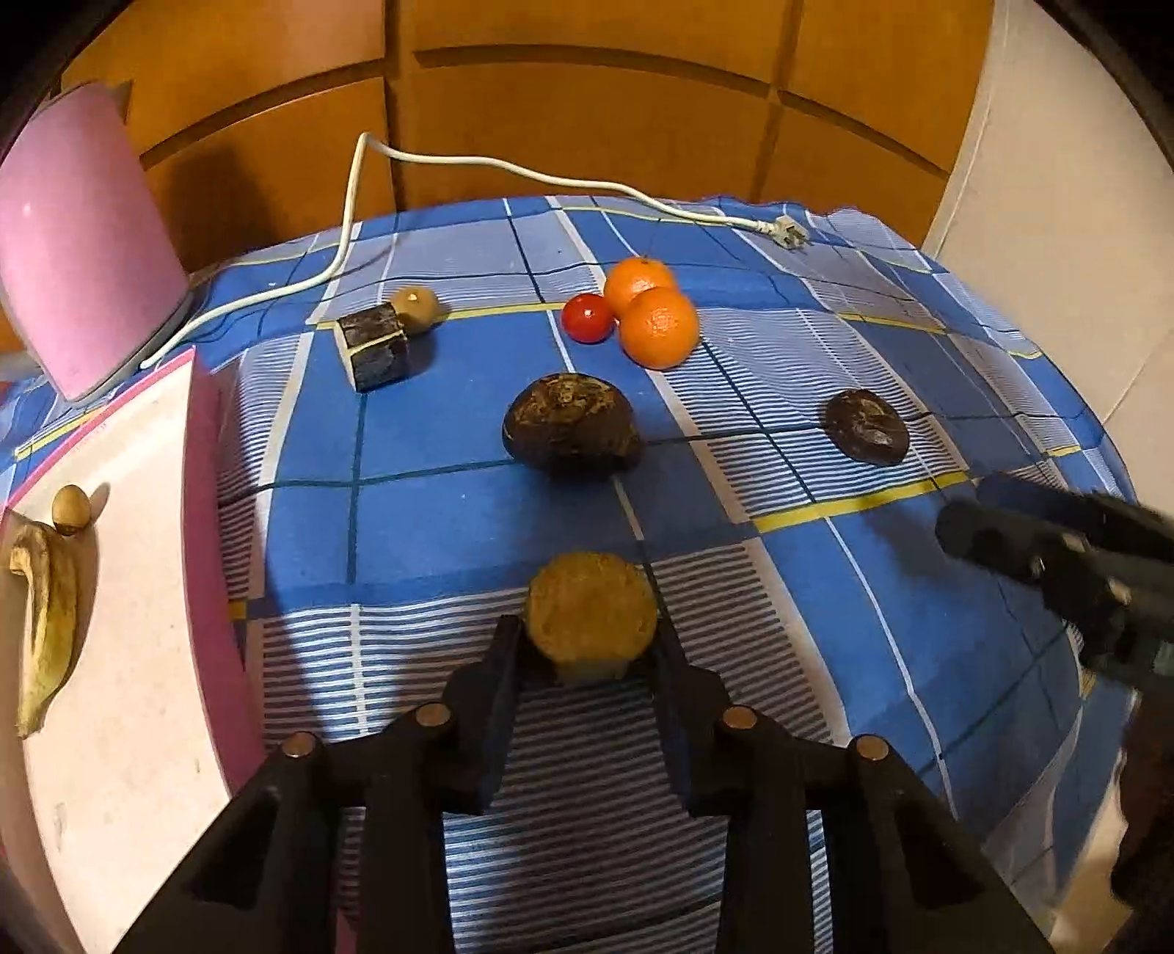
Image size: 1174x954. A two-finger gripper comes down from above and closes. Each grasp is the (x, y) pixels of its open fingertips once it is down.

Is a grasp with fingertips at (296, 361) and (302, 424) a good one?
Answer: No

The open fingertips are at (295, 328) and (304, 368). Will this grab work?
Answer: No

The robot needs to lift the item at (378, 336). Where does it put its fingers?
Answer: [[321, 379], [430, 337]]

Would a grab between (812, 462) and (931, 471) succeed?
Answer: No

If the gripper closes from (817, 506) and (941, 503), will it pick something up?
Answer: No

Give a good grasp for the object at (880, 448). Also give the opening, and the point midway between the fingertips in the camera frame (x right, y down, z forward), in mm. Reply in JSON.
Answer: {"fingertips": [[808, 397], [914, 481]], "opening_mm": 69, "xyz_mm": [136, -36, 188]}

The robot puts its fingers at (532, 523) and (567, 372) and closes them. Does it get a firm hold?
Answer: Yes

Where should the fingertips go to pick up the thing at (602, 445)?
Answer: [[514, 384], [573, 519]]

